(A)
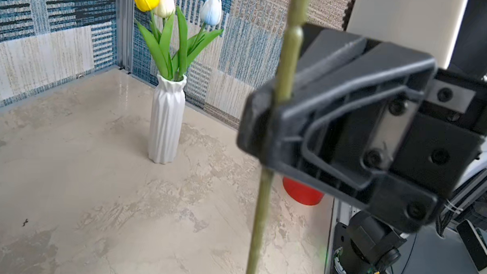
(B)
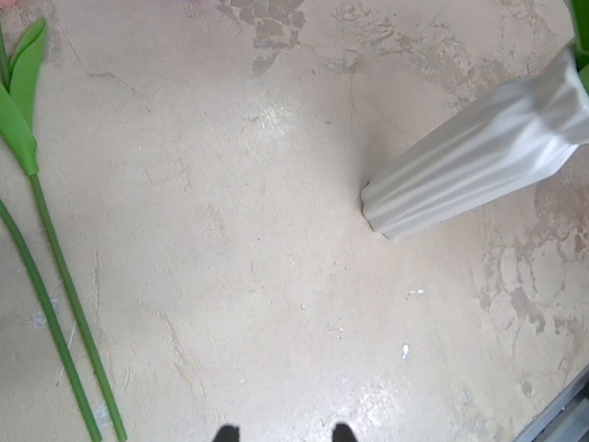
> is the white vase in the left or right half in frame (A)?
Left.
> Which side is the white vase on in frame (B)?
Right.
